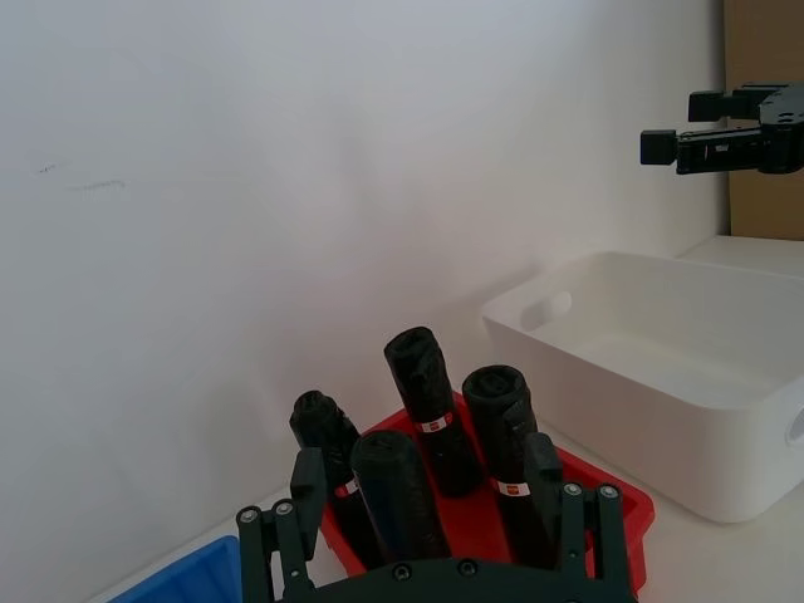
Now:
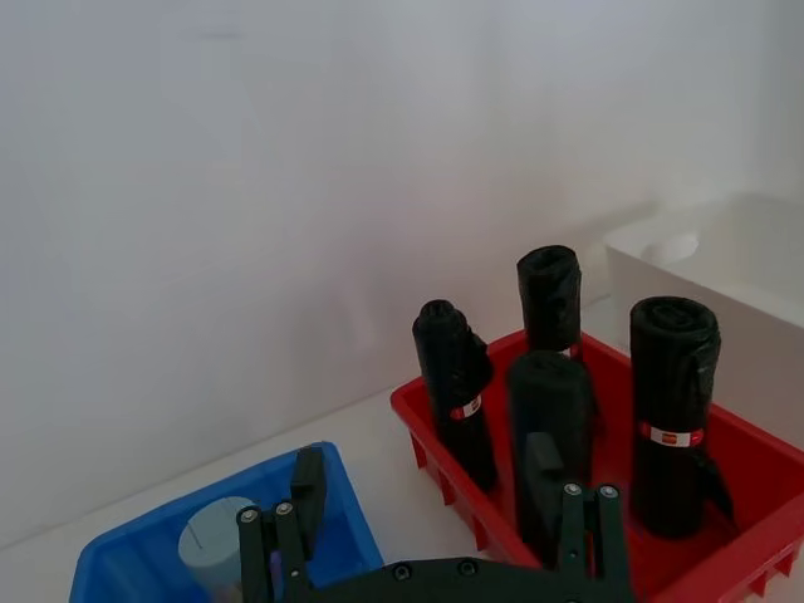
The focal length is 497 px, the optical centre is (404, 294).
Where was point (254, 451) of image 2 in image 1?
[178, 555]
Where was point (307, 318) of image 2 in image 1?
[217, 417]
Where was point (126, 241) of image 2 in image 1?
[30, 371]
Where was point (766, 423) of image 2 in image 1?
[625, 460]
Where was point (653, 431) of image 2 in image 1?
[500, 485]
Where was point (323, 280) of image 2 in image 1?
[229, 380]
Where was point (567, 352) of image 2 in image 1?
[441, 420]
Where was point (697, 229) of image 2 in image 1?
[569, 288]
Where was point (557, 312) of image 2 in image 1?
[422, 387]
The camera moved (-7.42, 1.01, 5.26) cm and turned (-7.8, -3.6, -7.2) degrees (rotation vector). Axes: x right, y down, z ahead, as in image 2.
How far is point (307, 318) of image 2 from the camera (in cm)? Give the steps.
Match in image 1: (217, 417)
Lens distortion: small
Without the rotation = (217, 417) rotated by (7.8, 3.6, 7.2) degrees = (246, 324)
Disparity in x = 246 - 307 = -61 px
Pixels from centre = 246 - 404 = -158 px
Depth = (focal length × move right - pixels from centre × move ahead) / disparity = (497 × (-7.42) - (-158) × 5.26) / (-61) = (-3687.74 - (-831.08)) / (-61) = -2856.66 / (-61) = 46.8 cm
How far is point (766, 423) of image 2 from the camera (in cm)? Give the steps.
Match in image 1: (625, 460)
Lens distortion: small
Without the rotation = (625, 460) rotated by (7.8, 3.6, 7.2) degrees = (635, 419)
Disparity in x = 635 - 766 = -131 px
Pixels from centre = 635 - 404 = 231 px
Depth = (focal length × move right - pixels from centre × move ahead) / disparity = (497 × (-7.42) - 231 × 5.26) / (-131) = (-3687.74 - 1215.06) / (-131) = -4902.8 / (-131) = 37.4 cm
